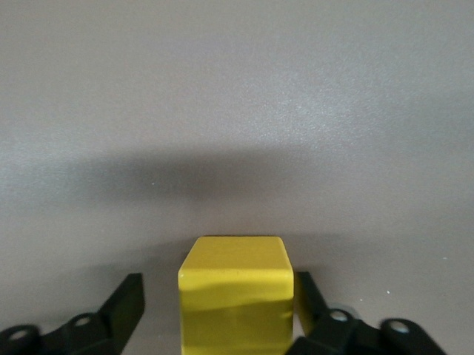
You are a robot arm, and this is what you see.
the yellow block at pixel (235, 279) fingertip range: 4 cm
